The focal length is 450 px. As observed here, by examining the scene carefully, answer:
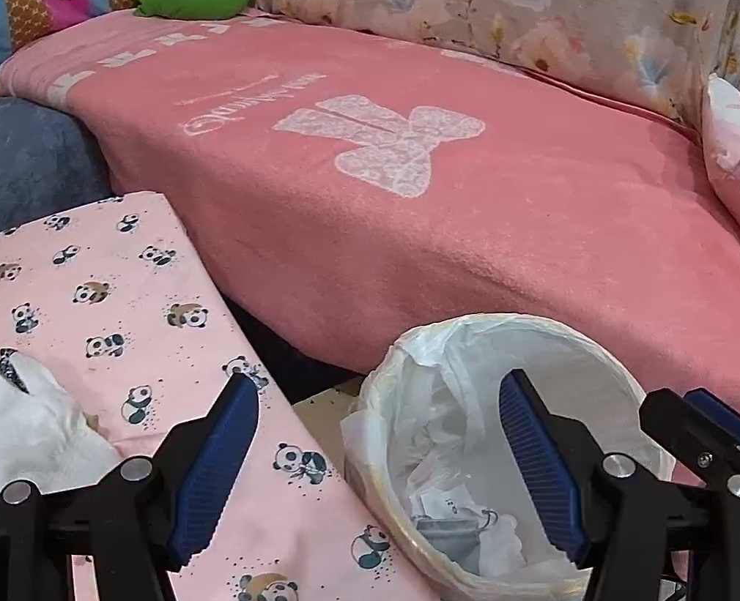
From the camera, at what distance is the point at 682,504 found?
0.068 m

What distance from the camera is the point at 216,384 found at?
12.15 inches

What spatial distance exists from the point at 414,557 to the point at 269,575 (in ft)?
0.276

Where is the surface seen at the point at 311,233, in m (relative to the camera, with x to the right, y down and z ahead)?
(-0.062, -0.070, 0.467)

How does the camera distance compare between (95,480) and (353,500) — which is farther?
(353,500)

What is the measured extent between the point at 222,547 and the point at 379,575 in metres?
0.093

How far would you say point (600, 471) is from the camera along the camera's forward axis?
3.00 inches

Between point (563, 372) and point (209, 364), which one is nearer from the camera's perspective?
point (209, 364)

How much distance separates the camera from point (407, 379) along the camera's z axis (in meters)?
0.339

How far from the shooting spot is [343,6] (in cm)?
94.7

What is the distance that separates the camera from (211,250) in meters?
0.570

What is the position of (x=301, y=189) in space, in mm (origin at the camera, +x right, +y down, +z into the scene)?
(-70, -112, 447)

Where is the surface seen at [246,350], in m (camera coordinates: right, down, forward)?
(-0.094, 0.039, 0.337)

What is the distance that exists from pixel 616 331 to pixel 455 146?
30.8 cm

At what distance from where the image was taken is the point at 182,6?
90.5cm

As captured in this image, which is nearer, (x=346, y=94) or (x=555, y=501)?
(x=555, y=501)

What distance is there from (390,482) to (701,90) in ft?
2.966

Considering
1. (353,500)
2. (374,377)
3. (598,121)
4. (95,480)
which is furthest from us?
(598,121)

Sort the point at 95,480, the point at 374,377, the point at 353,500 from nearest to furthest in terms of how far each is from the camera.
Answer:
the point at 95,480 → the point at 353,500 → the point at 374,377

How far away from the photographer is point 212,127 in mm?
498

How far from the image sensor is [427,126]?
1.880 ft

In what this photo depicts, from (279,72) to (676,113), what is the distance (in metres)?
0.810

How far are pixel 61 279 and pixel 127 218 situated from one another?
0.351ft
